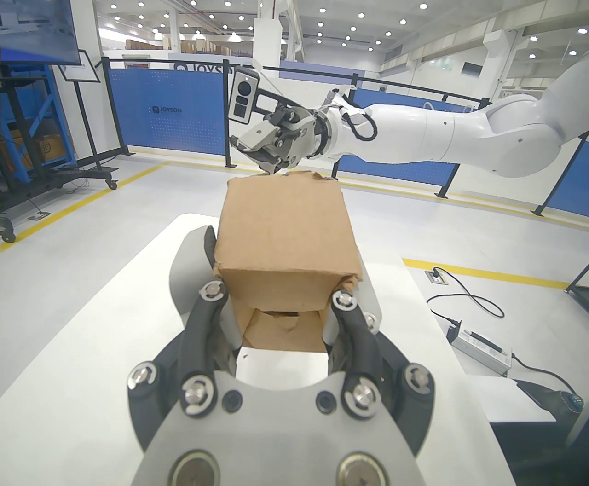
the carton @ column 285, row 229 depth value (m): 0.11
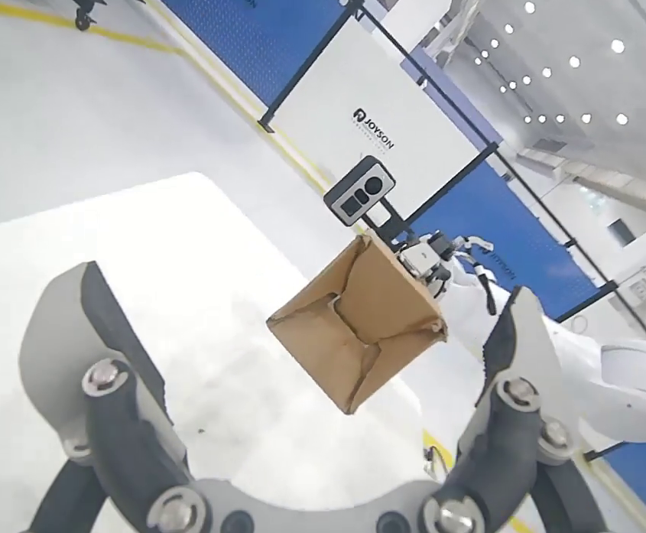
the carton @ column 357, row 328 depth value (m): 0.24
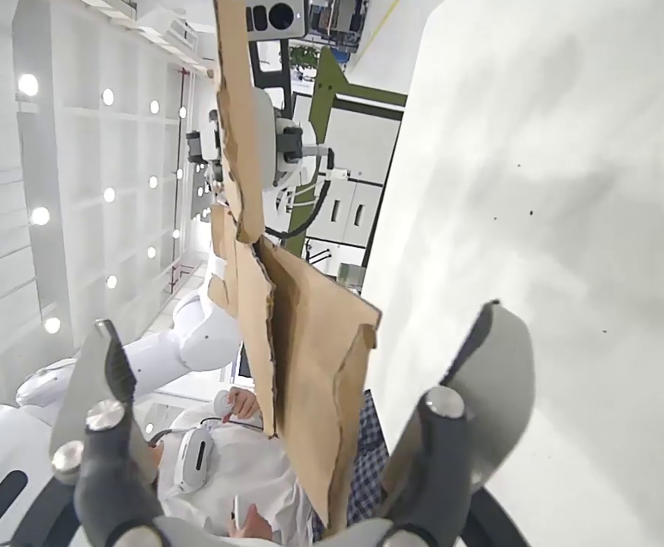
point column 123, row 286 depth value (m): 4.63
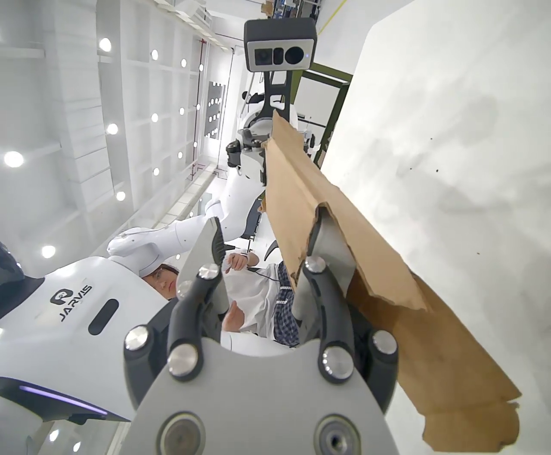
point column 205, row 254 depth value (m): 0.10
